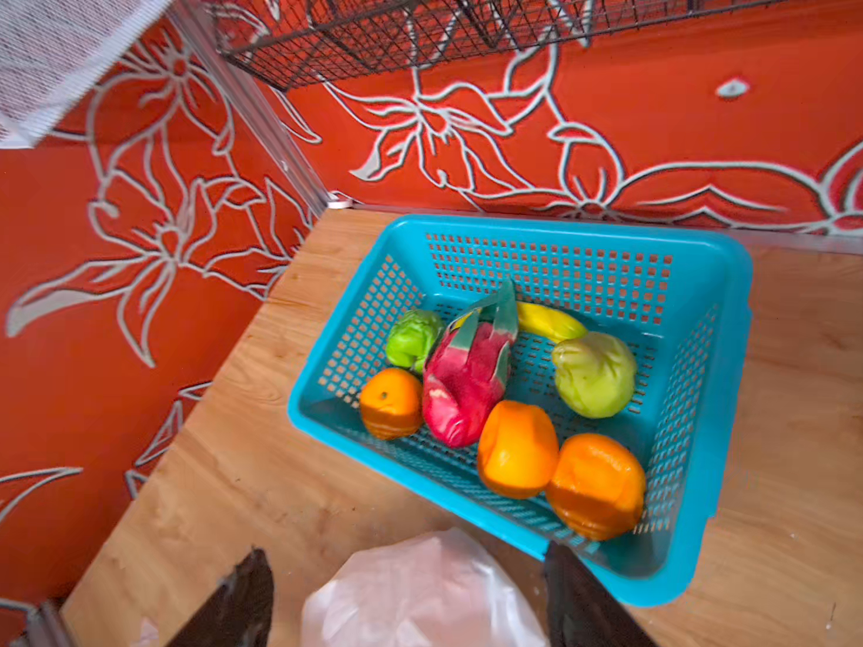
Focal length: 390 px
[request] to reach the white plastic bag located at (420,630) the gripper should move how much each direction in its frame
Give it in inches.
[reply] 0.3 right; 7.5 down; 3.6 forward
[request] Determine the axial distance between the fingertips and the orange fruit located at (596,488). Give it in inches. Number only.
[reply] 6.3
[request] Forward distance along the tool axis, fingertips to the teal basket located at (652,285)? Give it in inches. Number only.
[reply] 10.9
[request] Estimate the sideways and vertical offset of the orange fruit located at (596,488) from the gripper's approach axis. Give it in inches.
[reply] 5.8 right; 5.7 down
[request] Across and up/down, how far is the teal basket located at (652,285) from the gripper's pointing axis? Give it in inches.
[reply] 8.8 right; 1.2 down
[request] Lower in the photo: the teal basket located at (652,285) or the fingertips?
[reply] the fingertips
